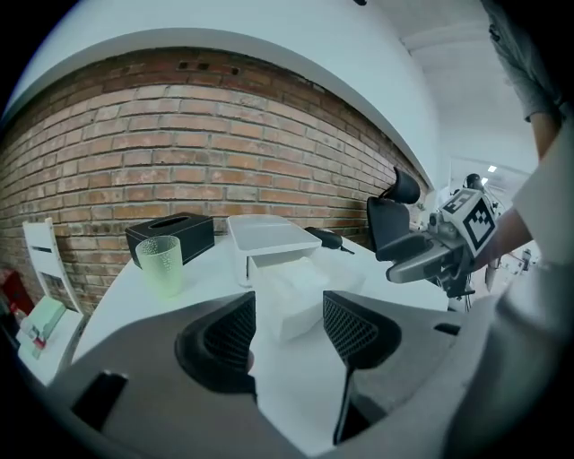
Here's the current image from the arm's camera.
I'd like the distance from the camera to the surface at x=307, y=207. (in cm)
61.8 cm.
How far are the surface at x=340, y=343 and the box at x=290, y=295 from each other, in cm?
17.9 cm.
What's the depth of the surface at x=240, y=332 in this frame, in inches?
2.8 in.
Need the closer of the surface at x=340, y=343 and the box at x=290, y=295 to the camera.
The surface at x=340, y=343.
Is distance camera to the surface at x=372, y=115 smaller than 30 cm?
Nope.
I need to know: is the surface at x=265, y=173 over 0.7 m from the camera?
Nope.
